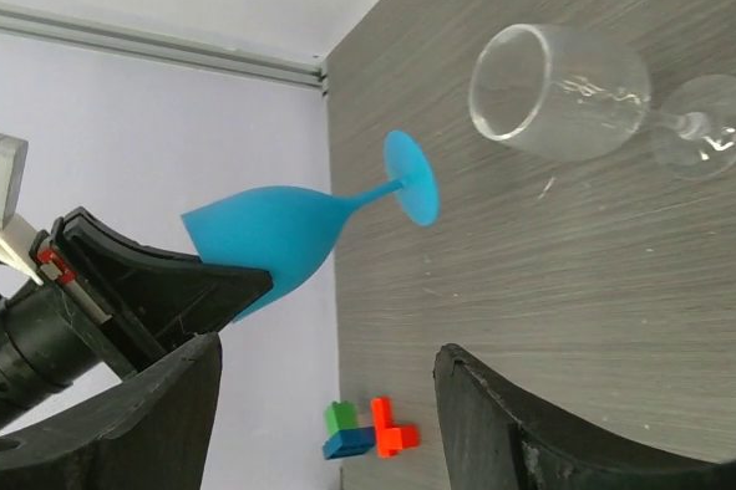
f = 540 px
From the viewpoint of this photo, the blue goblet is 338 millimeters away.
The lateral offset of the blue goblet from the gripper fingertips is 40 millimeters to the left.
